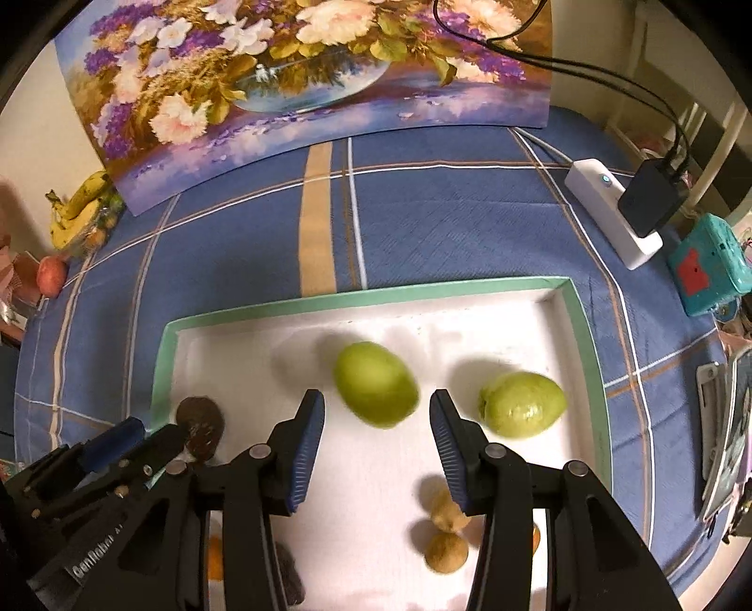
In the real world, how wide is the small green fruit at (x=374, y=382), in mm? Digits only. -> 45
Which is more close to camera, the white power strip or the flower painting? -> white power strip
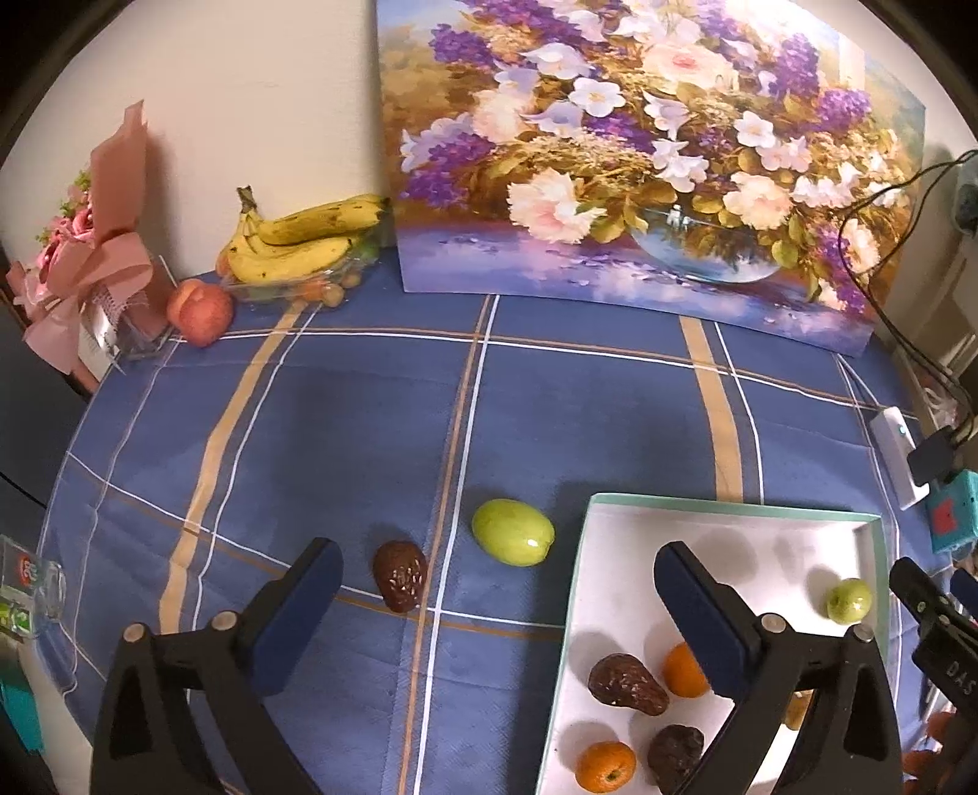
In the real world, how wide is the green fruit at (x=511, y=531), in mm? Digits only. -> 49
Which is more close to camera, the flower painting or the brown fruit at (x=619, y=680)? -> brown fruit
